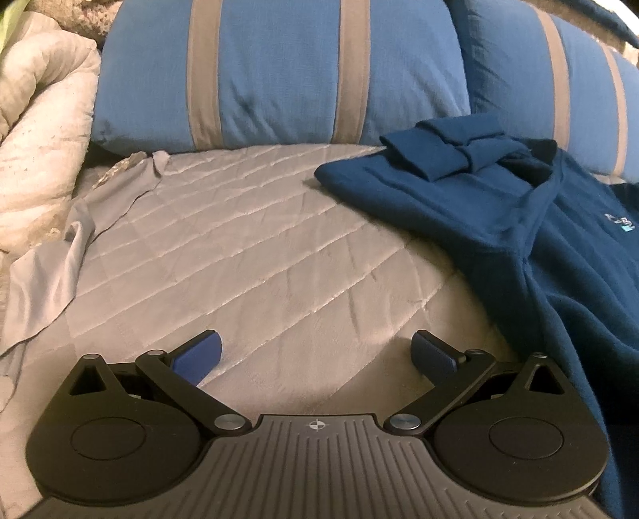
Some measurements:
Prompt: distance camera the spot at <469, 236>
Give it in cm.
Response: 17.3 cm.

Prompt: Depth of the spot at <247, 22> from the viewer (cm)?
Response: 27.4 cm.

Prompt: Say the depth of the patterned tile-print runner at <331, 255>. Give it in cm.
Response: No patterned tile-print runner visible.

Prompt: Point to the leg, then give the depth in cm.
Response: No leg in view.

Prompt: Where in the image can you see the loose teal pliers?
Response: Not in frame.

